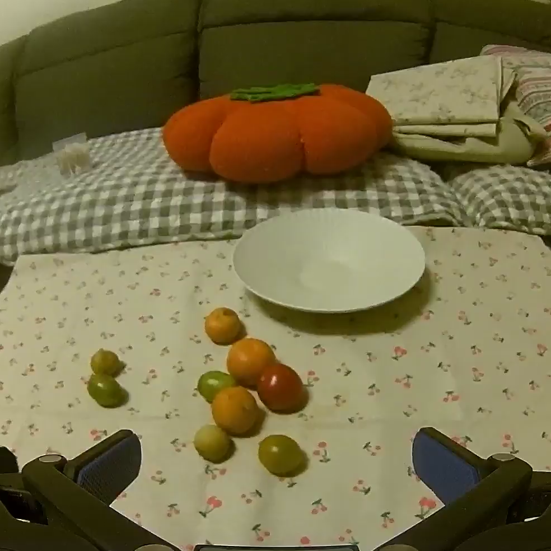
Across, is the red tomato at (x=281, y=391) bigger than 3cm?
Yep.

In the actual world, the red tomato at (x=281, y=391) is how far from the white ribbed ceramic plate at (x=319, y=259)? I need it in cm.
22.7cm.

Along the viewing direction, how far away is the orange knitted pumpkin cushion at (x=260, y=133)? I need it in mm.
513mm.

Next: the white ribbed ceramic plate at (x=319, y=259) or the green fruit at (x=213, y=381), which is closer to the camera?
The green fruit.

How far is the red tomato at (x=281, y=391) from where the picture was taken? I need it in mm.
311mm.

